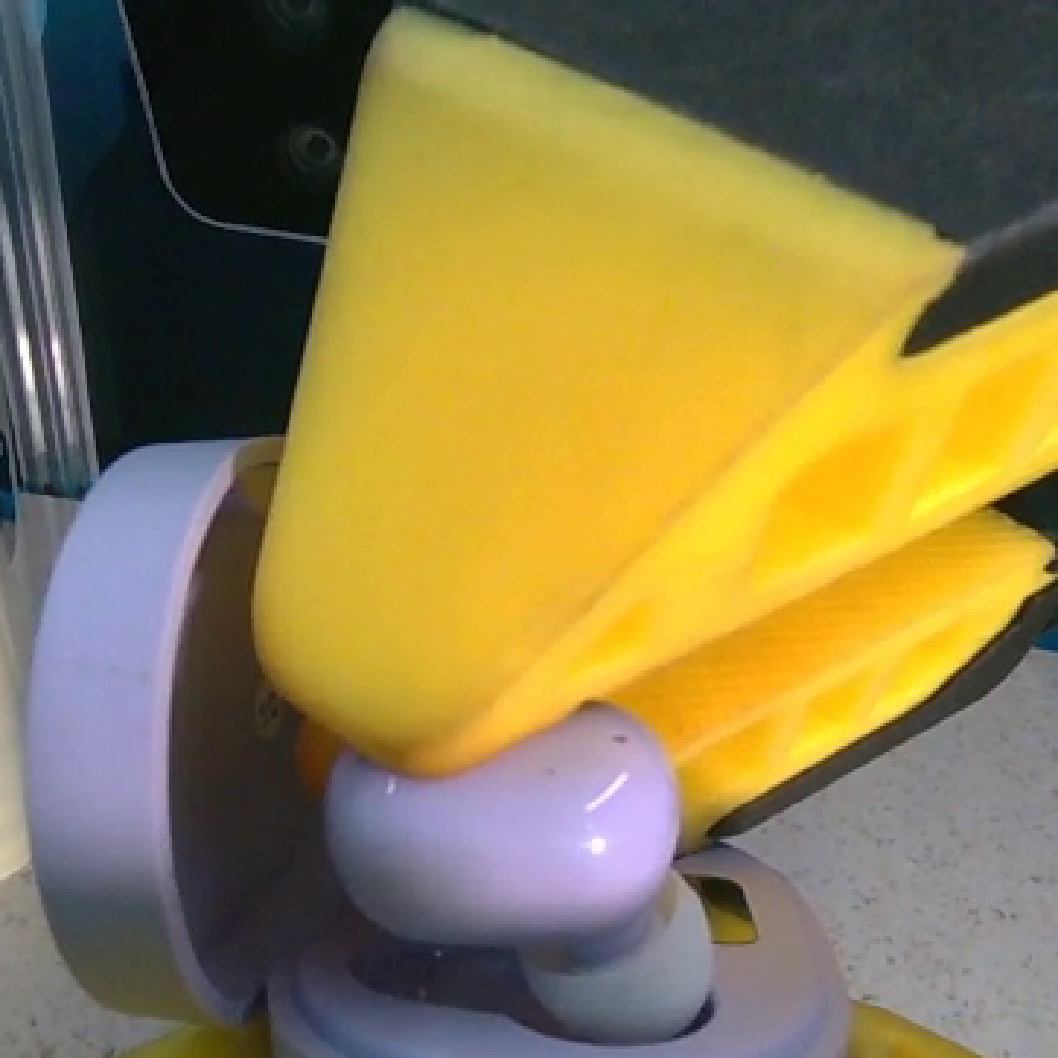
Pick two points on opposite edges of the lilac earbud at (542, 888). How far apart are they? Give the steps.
Actual size: about 1.7 cm
Edges: (376, 920), (668, 864)
Size in pixels = sqrt((668 - 376)^2 + (920 - 864)^2) = 297 px
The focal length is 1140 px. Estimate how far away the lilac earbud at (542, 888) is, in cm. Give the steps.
Distance from the camera = focal length * actual size / size in pixels = 1140 * 1.7 / 297 = 6.5 cm
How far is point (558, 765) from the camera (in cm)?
6.2
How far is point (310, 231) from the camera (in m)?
0.146
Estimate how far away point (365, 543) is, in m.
0.061
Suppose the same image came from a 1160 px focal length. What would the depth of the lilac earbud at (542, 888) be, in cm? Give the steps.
Distance from the camera = focal length * actual size / size in pixels = 1160 * 1.7 / 297 = 6.6 cm
